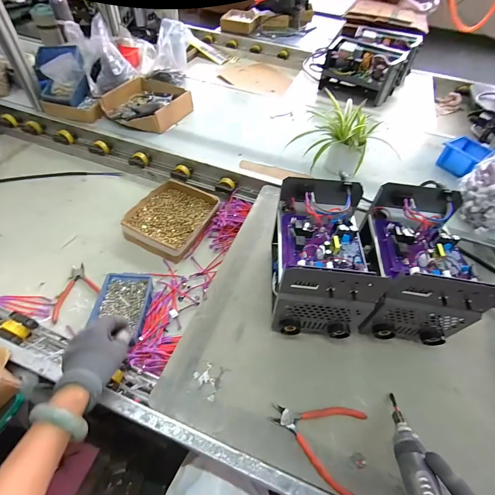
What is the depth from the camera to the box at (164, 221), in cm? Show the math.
Opposite edges: (130, 209), (198, 243)
Real size across the view ≈ 20.7 cm
Size in the image = sqrt((198 - 130)^2 + (243 - 209)^2) = 76 px
Focal length ≈ 280 px
Distance = focal length * real size / size in the image = 280 * 20.7 / 76 = 76.3 cm
